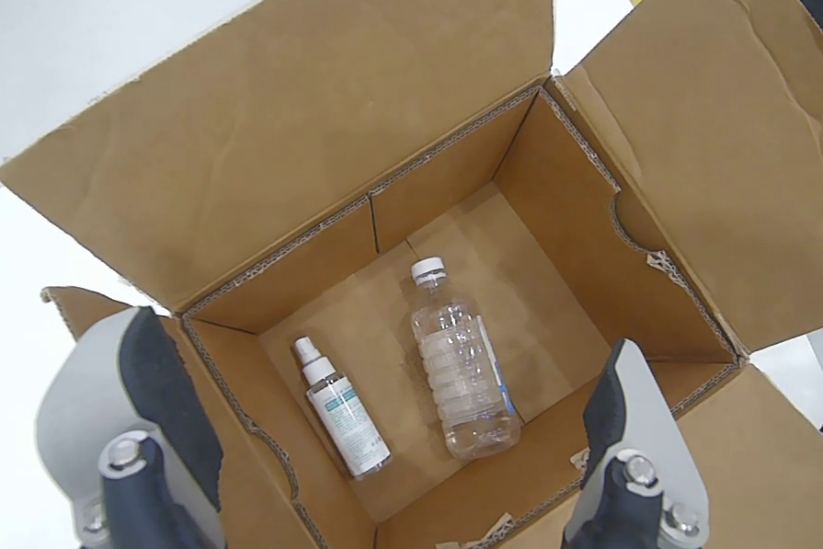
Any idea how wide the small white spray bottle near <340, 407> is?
Roughly 1.5 in.

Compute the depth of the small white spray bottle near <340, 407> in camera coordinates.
Roughly 15.4 in.

